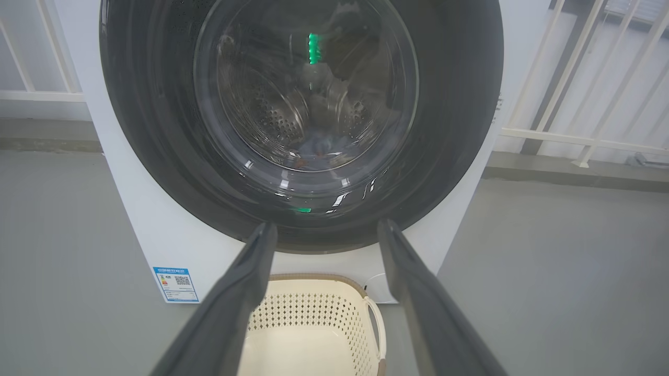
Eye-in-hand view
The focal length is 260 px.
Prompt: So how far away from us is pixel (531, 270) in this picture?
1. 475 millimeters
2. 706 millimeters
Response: 2

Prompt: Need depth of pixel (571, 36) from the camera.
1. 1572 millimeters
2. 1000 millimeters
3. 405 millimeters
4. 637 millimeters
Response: 2

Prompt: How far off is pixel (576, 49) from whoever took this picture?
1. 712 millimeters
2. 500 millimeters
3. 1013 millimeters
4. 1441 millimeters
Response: 3

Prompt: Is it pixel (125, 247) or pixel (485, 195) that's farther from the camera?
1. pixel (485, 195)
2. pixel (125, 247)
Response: 1

